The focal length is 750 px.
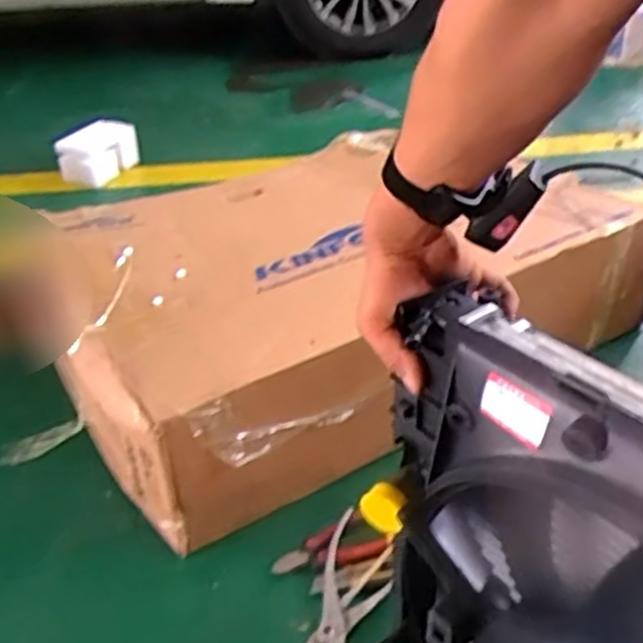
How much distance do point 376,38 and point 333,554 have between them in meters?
2.05

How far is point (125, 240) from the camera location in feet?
4.04

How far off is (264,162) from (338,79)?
81.8 cm

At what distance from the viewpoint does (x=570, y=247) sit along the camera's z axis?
1107 mm

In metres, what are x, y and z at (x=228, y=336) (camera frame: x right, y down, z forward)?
(-0.124, 0.020, 0.995)

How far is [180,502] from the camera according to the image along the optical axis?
2.794ft

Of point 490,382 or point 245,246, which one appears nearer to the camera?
point 490,382

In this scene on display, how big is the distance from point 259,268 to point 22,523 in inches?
19.06

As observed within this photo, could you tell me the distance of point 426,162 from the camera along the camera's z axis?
471 millimetres

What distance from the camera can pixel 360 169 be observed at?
1.51 metres

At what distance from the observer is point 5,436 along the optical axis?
3.579 feet

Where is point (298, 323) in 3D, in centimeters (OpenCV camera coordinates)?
(-3.0, 0.3, 99.3)

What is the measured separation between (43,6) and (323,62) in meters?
0.94

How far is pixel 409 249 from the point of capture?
1.823 ft

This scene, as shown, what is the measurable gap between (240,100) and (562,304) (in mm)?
1438

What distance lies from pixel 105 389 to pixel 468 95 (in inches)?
25.24

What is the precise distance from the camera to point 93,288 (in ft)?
3.70

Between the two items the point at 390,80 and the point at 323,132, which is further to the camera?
the point at 390,80

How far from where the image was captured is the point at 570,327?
3.655 ft

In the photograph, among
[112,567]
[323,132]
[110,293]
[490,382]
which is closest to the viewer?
[490,382]

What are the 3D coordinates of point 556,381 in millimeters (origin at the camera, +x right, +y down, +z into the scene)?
(144, 37, 457)

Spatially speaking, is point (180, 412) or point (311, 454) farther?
point (311, 454)

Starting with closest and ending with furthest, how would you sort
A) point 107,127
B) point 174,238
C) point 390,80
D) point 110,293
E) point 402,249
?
point 402,249 → point 110,293 → point 174,238 → point 107,127 → point 390,80
